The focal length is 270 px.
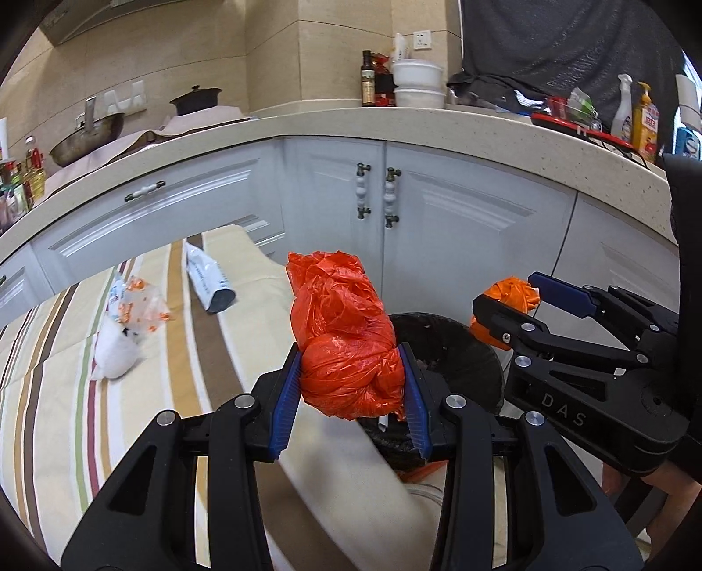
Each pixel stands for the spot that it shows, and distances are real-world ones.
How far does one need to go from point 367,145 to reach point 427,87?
0.475m

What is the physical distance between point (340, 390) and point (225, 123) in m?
0.746

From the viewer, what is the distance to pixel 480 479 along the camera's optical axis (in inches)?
1.79

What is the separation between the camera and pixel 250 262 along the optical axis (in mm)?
327

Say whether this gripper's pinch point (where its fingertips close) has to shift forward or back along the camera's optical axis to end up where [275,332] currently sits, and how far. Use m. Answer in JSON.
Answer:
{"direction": "forward", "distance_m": 0.095}

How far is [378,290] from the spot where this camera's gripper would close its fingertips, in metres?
0.524

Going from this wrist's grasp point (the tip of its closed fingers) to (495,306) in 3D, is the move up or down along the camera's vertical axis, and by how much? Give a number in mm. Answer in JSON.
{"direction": "up", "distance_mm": 22}

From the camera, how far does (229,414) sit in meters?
0.068

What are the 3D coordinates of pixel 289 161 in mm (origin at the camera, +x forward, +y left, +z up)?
(716, 182, 354)

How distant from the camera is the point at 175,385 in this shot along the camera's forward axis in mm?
175

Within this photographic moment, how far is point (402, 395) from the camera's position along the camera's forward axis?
0.329ft

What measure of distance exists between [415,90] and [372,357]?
2.964ft

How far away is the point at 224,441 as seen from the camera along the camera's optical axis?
0.187 ft

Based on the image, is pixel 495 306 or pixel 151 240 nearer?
pixel 495 306

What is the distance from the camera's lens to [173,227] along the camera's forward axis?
0.592 metres

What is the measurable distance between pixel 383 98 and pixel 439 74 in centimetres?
22.1

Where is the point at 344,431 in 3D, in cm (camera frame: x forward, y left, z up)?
(15.3, 0.5, -9.3)

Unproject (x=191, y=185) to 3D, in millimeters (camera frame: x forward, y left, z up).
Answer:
(581, 417, 257)

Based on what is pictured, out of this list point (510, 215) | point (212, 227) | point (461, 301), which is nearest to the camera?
point (510, 215)

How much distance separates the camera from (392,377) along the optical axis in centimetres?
9.8

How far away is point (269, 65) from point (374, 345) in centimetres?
113.4

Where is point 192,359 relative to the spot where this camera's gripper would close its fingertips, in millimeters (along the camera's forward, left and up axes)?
(68, 137, -30)

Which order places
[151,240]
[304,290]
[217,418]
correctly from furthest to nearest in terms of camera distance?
[151,240] → [304,290] → [217,418]

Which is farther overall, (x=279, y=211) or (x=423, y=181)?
(x=279, y=211)

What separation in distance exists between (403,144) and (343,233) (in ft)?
0.969

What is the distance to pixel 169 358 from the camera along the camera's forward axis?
197 millimetres
